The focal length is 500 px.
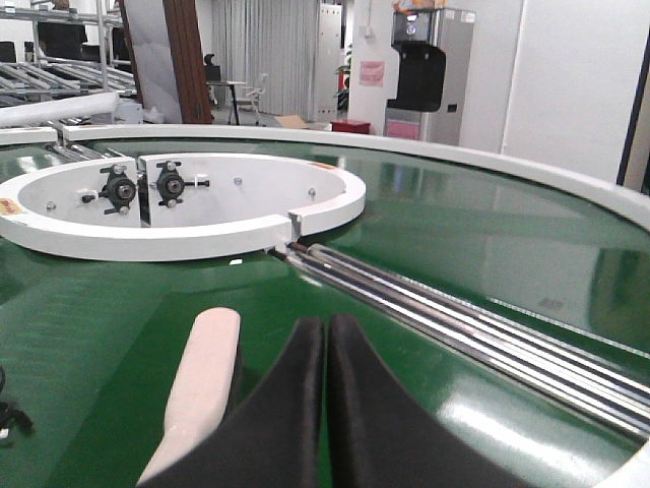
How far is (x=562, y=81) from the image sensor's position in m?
3.230

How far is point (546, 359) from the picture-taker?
473 millimetres

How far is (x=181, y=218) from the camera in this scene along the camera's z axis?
1181mm

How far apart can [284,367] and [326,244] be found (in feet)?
2.178

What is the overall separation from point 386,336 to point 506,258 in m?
0.308

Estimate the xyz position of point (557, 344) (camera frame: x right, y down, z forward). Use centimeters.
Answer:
(22.9, 11.5, 50.1)

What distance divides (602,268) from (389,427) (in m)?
0.731

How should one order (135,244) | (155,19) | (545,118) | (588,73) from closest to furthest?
(135,244) < (155,19) < (588,73) < (545,118)

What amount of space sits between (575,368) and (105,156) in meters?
1.227

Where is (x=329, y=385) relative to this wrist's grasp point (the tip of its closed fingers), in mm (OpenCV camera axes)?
(1, 3, -17)

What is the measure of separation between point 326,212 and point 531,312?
33.0cm

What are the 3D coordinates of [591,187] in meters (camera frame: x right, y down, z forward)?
(0.558, -0.084, 1.062)

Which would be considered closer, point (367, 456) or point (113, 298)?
point (367, 456)

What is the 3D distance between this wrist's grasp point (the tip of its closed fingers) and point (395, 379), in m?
0.035

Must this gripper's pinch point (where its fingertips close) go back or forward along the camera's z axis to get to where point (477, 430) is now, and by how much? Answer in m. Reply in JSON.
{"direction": "forward", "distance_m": 0.256}

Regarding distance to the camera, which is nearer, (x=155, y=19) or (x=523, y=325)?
(x=523, y=325)

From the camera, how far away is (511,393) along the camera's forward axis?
1.375ft

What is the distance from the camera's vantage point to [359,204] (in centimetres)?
86.4

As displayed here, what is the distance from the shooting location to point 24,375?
41.7 centimetres

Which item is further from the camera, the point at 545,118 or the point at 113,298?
the point at 545,118

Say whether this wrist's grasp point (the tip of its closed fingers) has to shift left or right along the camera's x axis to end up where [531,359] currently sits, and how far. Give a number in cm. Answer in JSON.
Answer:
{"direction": "right", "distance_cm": 19.2}

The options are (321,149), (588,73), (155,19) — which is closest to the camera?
(321,149)

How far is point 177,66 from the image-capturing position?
2.018m

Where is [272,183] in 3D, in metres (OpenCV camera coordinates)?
(-0.120, -0.103, 1.173)

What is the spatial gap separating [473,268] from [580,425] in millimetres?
311

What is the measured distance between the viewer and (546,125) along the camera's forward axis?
3351 mm

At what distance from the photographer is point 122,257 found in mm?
636
